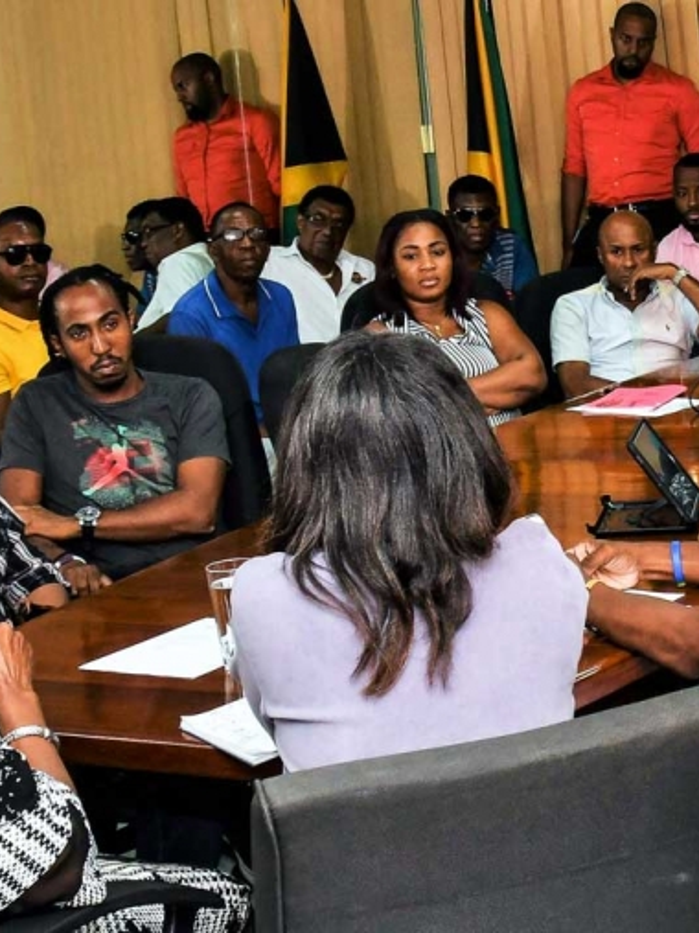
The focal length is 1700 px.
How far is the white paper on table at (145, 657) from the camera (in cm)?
260.7
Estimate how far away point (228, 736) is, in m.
2.17
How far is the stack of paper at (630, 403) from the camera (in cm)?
469.3
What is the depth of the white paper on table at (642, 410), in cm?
453.9
